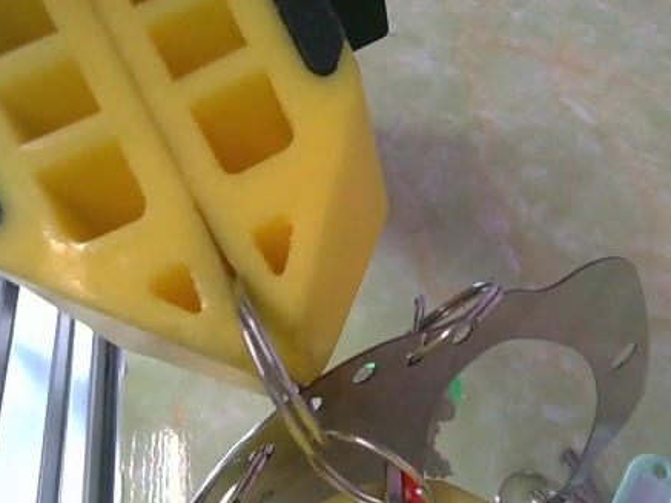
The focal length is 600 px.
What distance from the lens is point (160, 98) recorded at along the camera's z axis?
7.3 cm

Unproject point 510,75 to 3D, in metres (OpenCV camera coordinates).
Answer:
(0.113, -0.113, 0.381)

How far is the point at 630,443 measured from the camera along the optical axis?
22.8 cm

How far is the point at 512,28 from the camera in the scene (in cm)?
41.4

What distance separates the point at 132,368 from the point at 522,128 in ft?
0.819

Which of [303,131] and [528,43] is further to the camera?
[528,43]

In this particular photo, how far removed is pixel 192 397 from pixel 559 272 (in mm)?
181

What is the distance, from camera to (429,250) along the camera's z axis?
0.301 meters

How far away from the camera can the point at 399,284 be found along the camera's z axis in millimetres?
290

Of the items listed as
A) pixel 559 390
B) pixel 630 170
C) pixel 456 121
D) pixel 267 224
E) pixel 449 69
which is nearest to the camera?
pixel 267 224

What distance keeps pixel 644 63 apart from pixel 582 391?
244 mm

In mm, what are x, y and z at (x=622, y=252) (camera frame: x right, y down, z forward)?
(144, 0, 287)

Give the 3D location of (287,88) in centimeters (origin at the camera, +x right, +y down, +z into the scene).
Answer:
(-0.5, -1.9, 7.3)

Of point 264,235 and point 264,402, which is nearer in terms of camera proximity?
point 264,235

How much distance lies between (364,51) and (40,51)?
1.184ft

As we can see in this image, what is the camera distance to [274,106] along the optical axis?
0.251ft

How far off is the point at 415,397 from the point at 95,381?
209 millimetres

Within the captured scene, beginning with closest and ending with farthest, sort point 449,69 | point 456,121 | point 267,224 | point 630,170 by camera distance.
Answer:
point 267,224 < point 630,170 < point 456,121 < point 449,69

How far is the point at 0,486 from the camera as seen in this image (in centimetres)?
25.3

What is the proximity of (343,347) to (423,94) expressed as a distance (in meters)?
0.185

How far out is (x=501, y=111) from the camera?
0.361 m

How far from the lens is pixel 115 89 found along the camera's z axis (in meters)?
0.074
